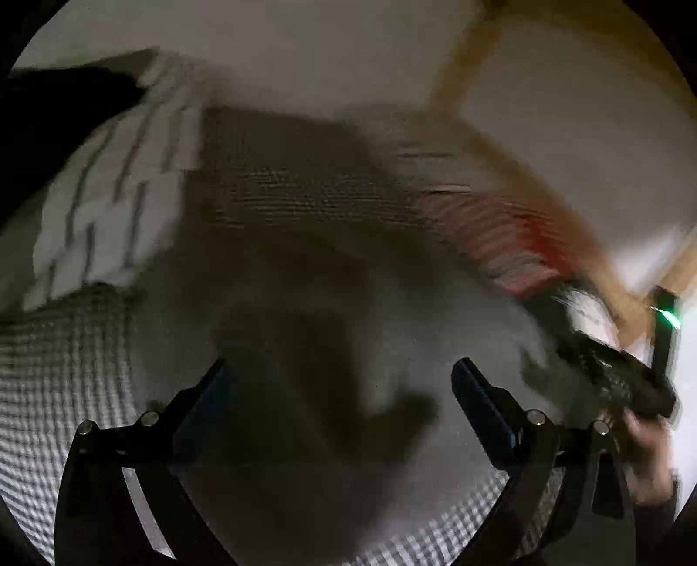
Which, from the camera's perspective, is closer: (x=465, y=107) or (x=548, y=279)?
(x=548, y=279)

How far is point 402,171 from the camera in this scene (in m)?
0.573

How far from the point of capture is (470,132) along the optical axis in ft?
2.511

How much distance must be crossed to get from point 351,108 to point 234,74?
1.310 feet

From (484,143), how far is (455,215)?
1.599 ft

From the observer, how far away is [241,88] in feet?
2.029

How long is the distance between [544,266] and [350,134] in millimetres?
620

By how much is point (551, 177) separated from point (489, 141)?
0.840 ft

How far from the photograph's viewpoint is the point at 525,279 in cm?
42.3

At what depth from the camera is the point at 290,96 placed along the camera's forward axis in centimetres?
70.8

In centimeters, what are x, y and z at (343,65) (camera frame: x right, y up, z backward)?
(-0.9, 76.2, -67.7)

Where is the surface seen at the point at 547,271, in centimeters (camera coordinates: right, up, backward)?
(42.5, 4.1, -44.7)

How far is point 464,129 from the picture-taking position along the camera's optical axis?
785 millimetres

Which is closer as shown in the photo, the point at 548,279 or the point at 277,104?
the point at 548,279

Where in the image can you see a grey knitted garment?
(304, 270)

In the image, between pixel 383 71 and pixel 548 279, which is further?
pixel 383 71

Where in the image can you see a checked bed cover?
[57,392]

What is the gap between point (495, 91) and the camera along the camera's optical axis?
0.634m

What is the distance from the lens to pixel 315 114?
801mm
